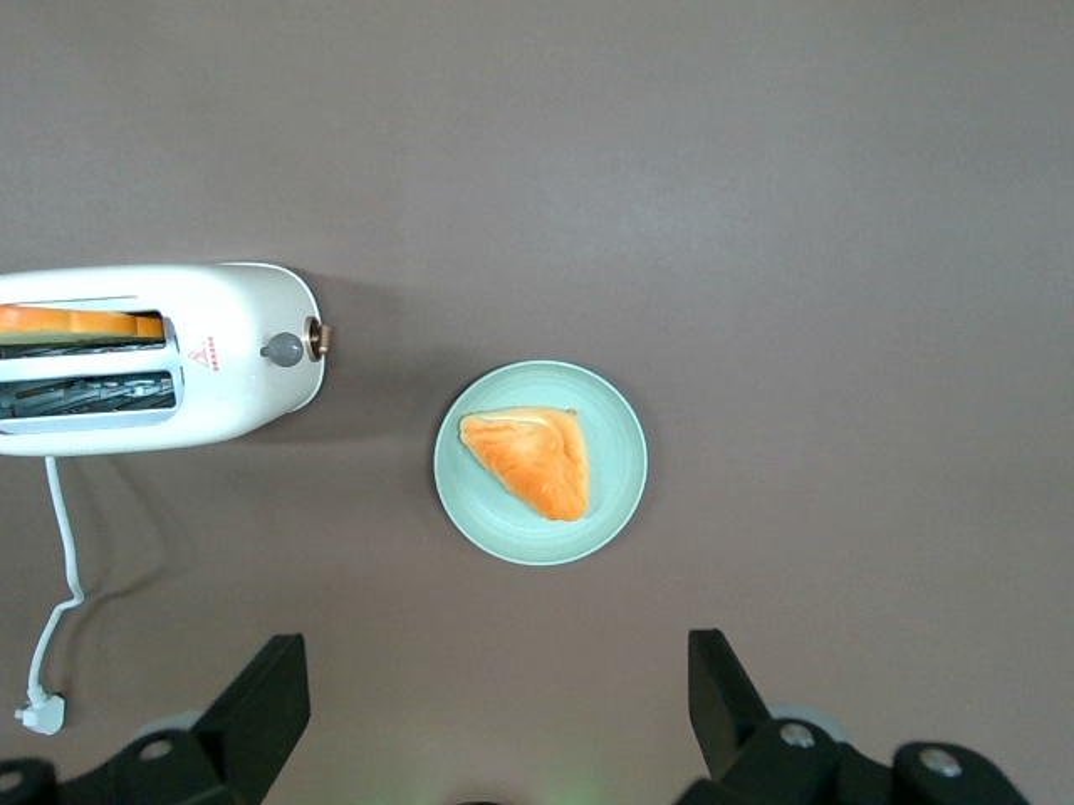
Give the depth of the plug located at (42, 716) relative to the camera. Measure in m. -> About 0.639 m
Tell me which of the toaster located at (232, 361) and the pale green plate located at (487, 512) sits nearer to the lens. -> The toaster
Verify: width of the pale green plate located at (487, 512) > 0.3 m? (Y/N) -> N
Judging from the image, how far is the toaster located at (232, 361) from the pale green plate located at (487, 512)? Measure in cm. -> About 28.2 cm
